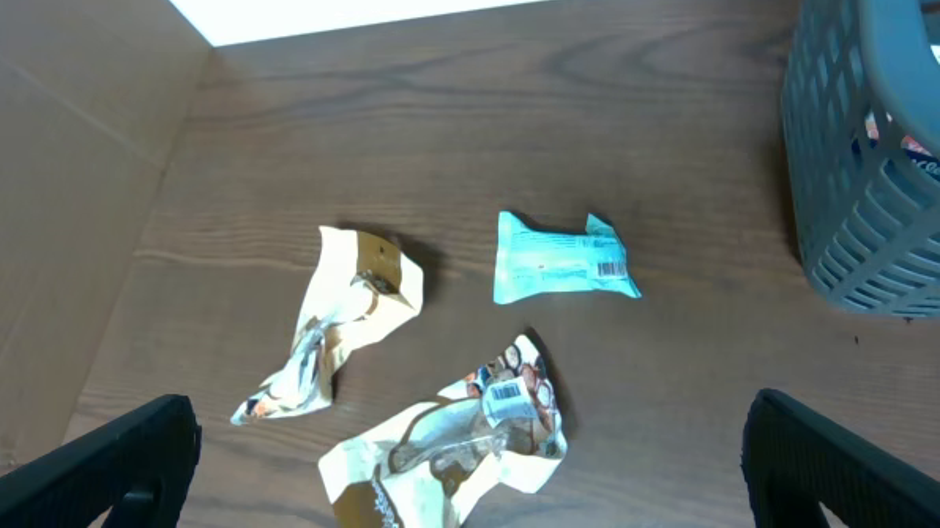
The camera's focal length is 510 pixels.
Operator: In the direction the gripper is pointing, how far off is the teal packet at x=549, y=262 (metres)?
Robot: Approximately 0.32 metres
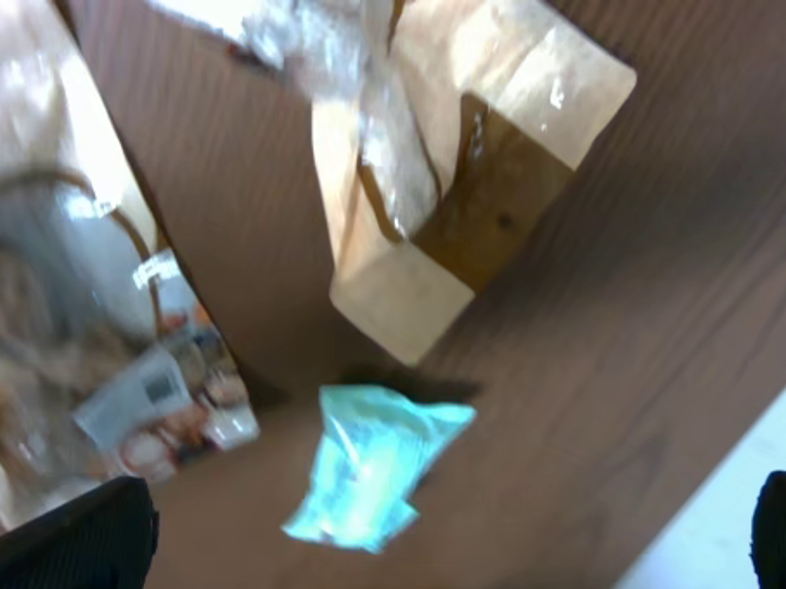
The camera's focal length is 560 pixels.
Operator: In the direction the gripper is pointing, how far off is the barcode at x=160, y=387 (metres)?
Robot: Approximately 0.15 metres
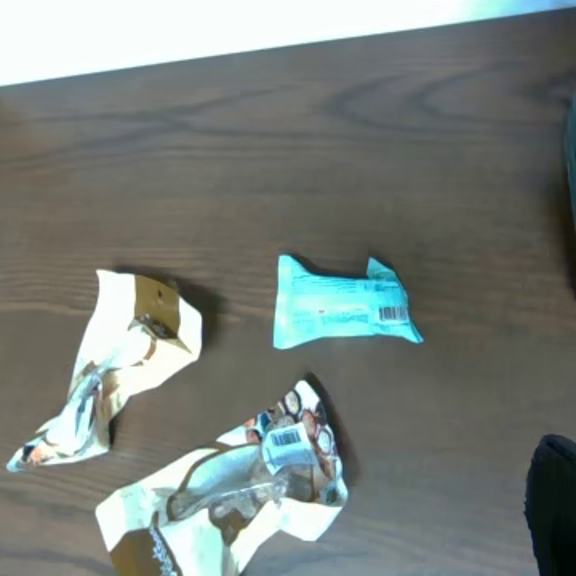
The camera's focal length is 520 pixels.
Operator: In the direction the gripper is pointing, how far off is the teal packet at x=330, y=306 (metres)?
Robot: Approximately 0.32 metres
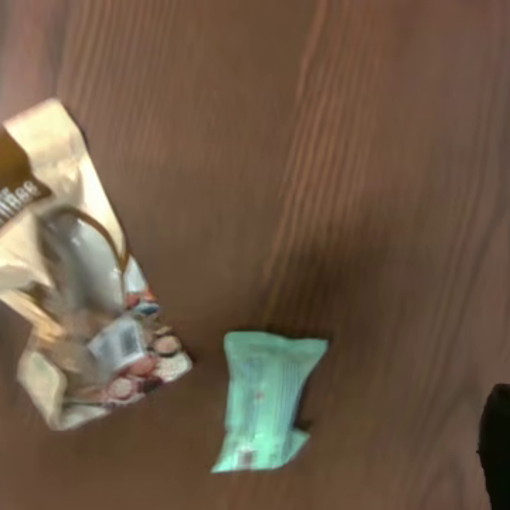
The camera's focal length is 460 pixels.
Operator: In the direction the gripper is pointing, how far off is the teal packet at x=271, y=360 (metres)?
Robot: Approximately 0.22 metres
